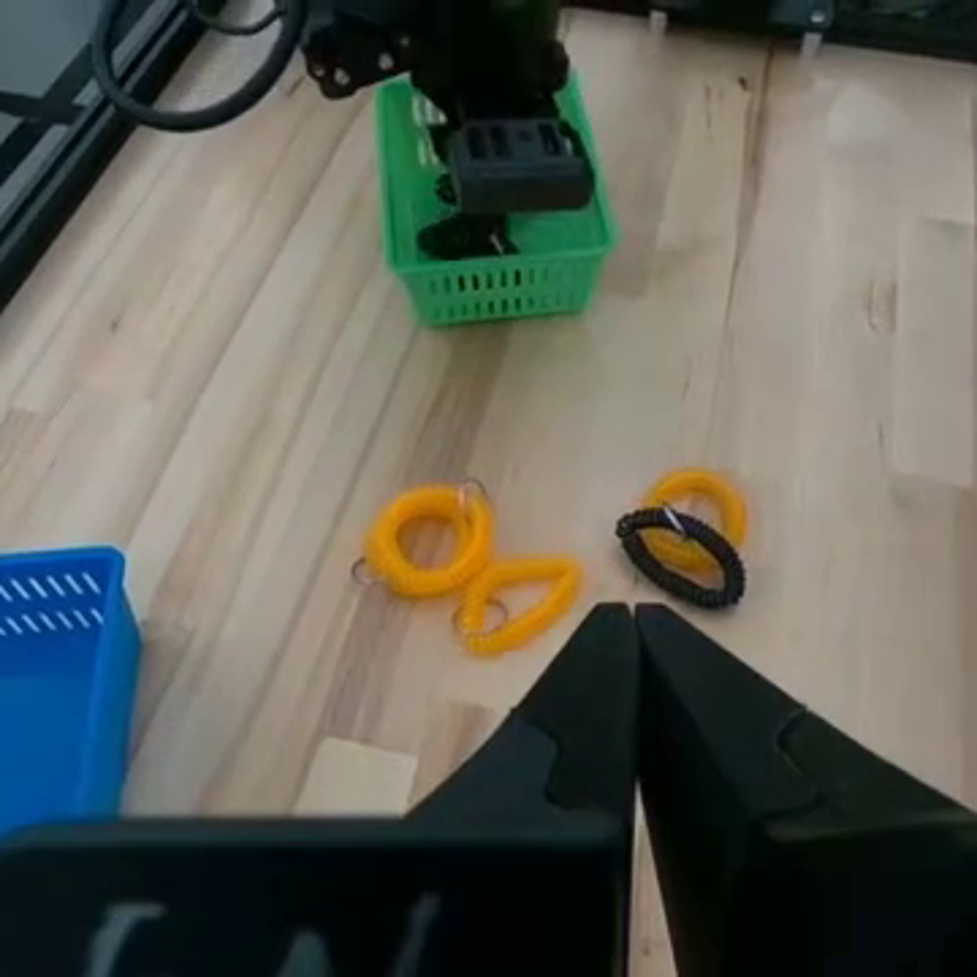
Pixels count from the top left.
**Were the orange keychain at column 685, row 484 moved across to the gripper's other side, would it appear left of the gripper in the image?**
Yes

**Which half of the photo should I crop off to remove the black spring keychain at column 715, row 598, right or left?**
Right

**Which way should the black spring keychain at column 715, row 598 slide to get farther from the centre of the photo, left or right?**
Right

